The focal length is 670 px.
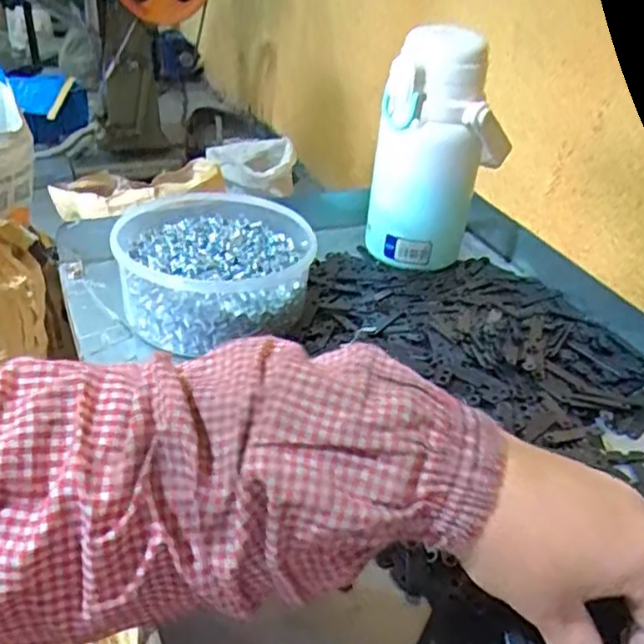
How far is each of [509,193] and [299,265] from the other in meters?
1.340

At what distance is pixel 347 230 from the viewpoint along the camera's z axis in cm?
68.6

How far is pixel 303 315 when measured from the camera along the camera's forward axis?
523mm

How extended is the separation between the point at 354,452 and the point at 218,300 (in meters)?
0.243

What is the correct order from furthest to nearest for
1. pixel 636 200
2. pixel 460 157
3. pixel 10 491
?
pixel 636 200, pixel 460 157, pixel 10 491

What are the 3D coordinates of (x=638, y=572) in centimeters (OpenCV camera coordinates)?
(12.1, 9.6, 25.6)

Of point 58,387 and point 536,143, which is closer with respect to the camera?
point 58,387

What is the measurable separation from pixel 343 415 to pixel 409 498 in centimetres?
3.9

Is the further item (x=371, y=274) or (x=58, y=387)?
(x=371, y=274)

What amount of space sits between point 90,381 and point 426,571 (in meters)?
0.195

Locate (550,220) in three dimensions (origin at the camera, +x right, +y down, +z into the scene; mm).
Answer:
(550, -244, 1613)

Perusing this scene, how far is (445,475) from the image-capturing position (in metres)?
0.250

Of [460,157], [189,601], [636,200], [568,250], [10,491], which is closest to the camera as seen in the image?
[10,491]

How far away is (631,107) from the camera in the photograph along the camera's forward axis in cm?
135.8

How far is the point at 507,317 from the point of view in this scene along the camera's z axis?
53.5 centimetres

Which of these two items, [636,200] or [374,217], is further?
[636,200]

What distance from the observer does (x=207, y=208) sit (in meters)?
0.582

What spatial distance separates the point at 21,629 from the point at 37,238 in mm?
1221

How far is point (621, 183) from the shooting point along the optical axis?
142.3 cm

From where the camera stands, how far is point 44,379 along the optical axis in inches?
10.44

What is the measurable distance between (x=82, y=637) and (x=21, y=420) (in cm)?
9.4

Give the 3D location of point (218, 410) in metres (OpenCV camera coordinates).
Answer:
(-0.041, 0.035, 0.265)

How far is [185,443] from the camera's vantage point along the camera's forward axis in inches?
9.82
